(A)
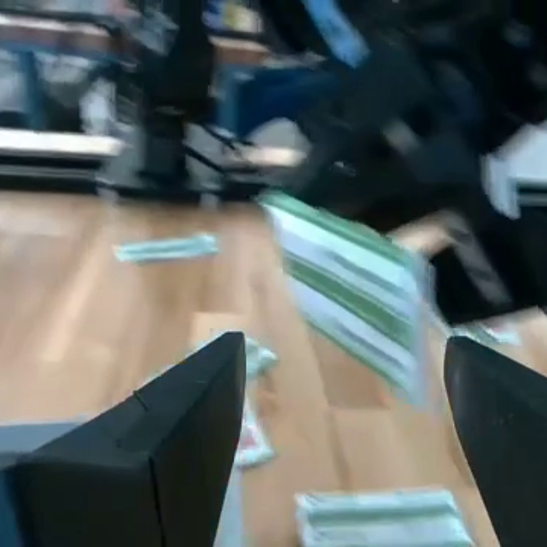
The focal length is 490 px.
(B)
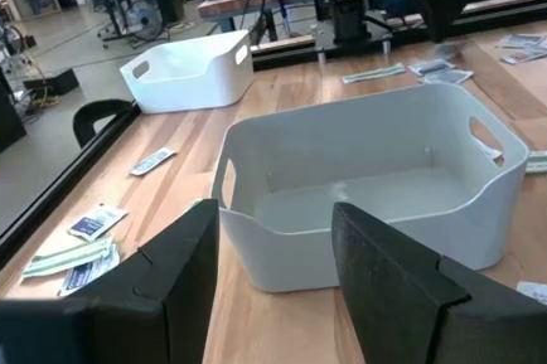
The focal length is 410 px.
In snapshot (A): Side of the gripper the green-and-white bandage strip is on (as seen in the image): right
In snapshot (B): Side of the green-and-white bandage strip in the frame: left.
